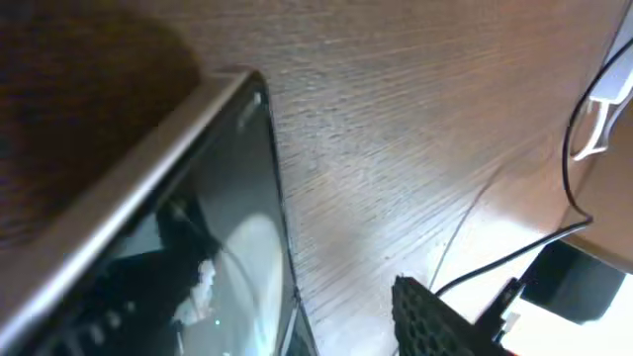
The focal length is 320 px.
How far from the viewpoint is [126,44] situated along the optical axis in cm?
5.8

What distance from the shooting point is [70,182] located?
0.200ft

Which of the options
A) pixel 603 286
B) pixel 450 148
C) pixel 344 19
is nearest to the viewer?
pixel 344 19

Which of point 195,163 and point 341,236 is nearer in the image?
point 195,163

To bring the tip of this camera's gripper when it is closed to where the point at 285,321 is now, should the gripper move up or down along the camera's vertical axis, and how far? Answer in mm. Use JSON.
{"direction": "down", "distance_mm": 19}

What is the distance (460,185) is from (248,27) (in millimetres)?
165

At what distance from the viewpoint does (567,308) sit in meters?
1.619

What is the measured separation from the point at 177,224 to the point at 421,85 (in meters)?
0.105

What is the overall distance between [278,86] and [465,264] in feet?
0.865

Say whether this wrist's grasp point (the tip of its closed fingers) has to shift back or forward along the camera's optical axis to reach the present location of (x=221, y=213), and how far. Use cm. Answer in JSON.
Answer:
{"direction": "back", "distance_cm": 2.4}

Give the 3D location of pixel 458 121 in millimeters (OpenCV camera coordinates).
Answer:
(70, -29, 159)

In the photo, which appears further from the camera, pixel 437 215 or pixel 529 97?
pixel 529 97

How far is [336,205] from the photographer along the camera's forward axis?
0.121 metres

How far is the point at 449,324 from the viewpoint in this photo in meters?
0.065

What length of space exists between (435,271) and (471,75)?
0.143 m

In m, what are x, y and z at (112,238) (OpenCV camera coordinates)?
(-0.033, 0.010, 0.052)

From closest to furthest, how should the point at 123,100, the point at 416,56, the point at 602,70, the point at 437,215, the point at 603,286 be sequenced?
the point at 123,100
the point at 416,56
the point at 437,215
the point at 602,70
the point at 603,286

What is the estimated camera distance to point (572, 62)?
0.249 meters

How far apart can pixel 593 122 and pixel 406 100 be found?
409mm

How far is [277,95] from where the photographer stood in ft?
0.276

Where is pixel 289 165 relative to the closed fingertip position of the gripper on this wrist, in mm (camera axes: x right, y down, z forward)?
(-7, -38, 1)

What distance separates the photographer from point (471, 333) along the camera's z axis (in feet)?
0.203

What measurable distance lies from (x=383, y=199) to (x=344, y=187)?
3.0 cm

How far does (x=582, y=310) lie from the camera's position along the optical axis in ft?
5.204

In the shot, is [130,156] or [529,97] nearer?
[130,156]

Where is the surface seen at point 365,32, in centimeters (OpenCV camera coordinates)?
(1.4, -4.4, 9.6)

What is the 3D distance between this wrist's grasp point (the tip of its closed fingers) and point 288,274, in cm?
1.8
